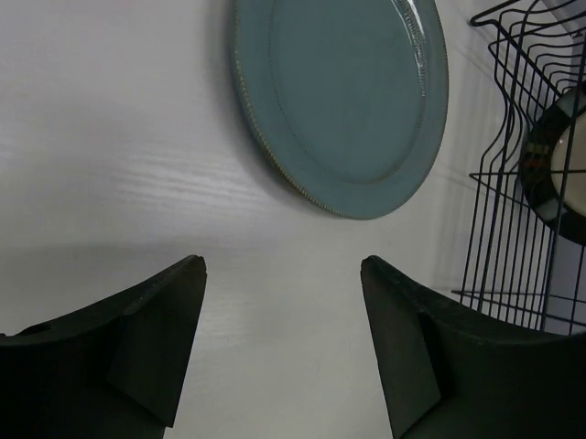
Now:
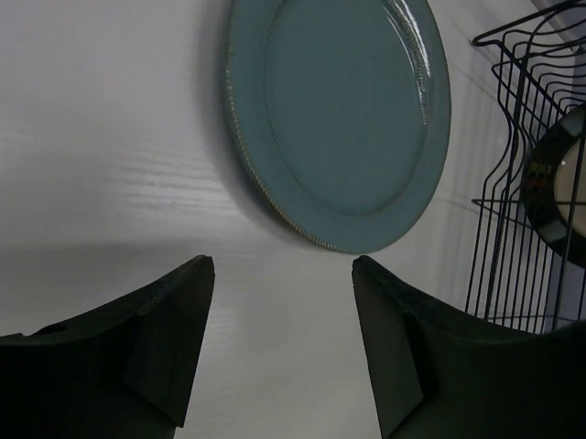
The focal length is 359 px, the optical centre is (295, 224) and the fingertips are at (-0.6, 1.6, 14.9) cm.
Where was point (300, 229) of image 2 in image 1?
[307, 193]
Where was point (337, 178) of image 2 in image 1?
[341, 147]
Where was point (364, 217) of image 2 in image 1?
[367, 184]
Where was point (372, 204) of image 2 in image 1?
[374, 173]
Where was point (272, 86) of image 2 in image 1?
[278, 63]
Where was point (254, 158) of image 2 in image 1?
[264, 129]
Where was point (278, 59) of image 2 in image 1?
[283, 36]
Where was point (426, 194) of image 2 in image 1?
[425, 165]
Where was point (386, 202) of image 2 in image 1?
[388, 172]
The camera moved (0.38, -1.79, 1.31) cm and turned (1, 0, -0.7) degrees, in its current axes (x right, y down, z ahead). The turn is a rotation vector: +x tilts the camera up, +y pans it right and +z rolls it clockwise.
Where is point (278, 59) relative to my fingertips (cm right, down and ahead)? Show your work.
In image 1: (283, 36)
Lens distortion: small, but the point shifts too little to triangulate reliably
Depth ~ 21.8 cm
Right of the camera = (x - centre x) * depth / focal length = (278 - 295) * 21.8 / 359 = -1.0 cm
Down from the camera = (y - centre y) * depth / focal length = (59 - 224) * 21.8 / 359 = -10.0 cm
From the fingertips = (right, down, depth) - fingertips = (-1.0, -10.0, 21.8) - (-0.6, 1.6, 14.9) = (-0.4, -11.6, 6.9) cm
Is that point where the fingertips would close? no
